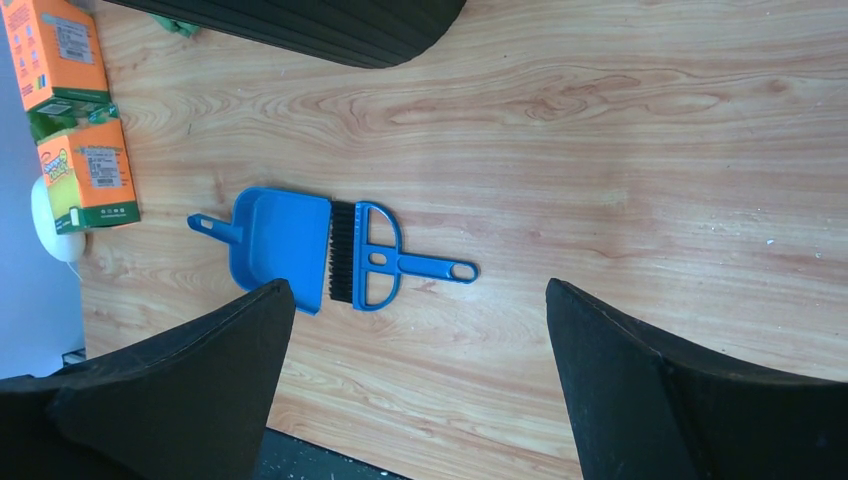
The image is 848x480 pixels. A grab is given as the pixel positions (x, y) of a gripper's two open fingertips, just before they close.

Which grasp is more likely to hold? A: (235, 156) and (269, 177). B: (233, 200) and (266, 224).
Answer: B

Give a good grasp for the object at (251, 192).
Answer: [[199, 208], [253, 227]]

